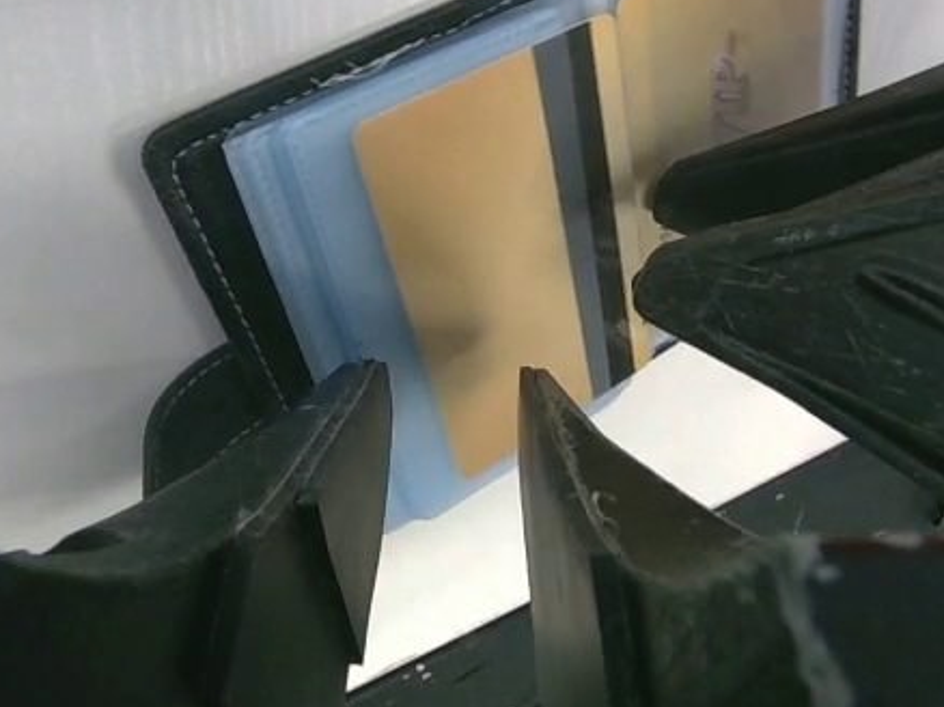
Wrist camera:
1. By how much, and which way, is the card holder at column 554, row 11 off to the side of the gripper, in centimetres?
Roughly 1.8 cm to the right for the card holder at column 554, row 11.
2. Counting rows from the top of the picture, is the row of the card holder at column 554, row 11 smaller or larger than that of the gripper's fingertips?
The row number is smaller for the card holder at column 554, row 11.
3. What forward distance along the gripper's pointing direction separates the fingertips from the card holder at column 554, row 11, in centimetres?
Around 4.9 cm to go.
